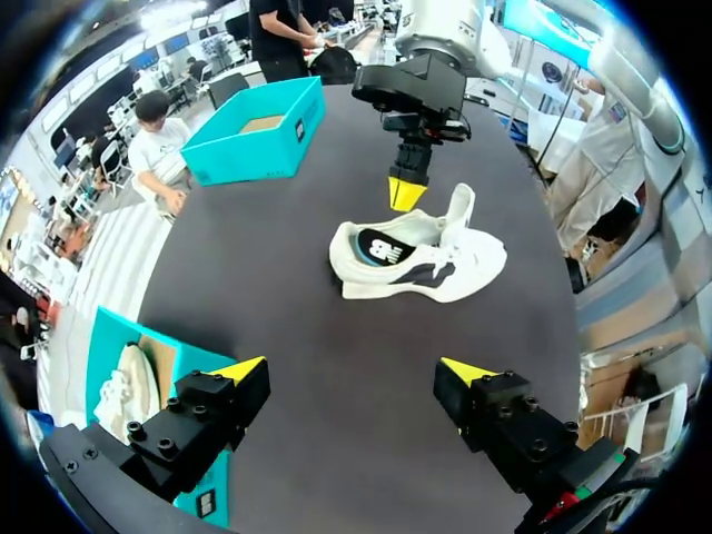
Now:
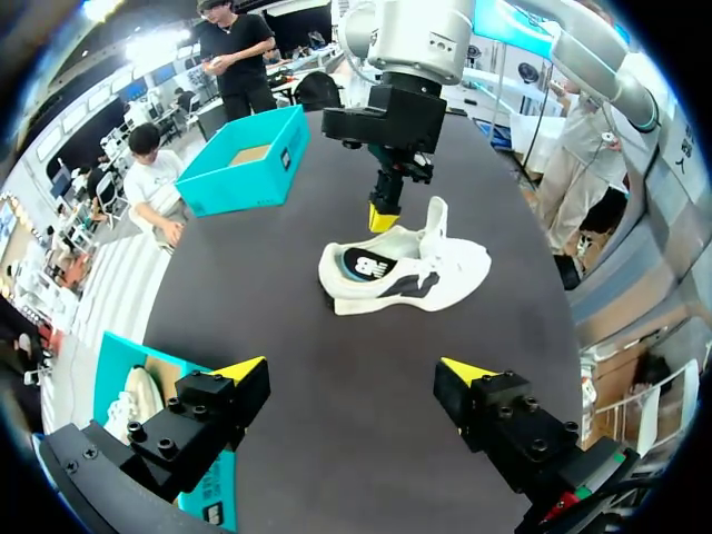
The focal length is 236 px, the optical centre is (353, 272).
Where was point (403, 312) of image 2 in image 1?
[413, 300]
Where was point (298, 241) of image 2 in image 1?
[307, 217]
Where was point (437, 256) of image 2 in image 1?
[456, 246]
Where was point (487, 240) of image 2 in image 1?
[505, 235]
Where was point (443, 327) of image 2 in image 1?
[453, 320]
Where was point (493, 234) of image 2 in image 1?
[509, 228]
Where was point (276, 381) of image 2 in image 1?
[276, 363]
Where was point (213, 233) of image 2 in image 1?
[217, 203]
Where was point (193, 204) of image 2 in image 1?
[198, 172]
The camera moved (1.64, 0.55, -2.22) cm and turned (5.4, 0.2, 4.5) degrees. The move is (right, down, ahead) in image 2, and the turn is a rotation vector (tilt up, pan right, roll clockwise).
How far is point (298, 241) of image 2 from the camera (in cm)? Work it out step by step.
Same point in image 1: (307, 217)
Lens distortion: small
Without the rotation = (307, 217) rotated by (-5.4, -0.2, -4.5) degrees = (304, 244)
Shift in x = 304 − 298 = 6 px, too small to triangulate
Depth ≈ 48.2 cm
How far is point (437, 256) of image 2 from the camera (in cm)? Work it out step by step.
Same point in image 1: (456, 246)
Lens distortion: too large to triangulate
Depth ≈ 31.5 cm
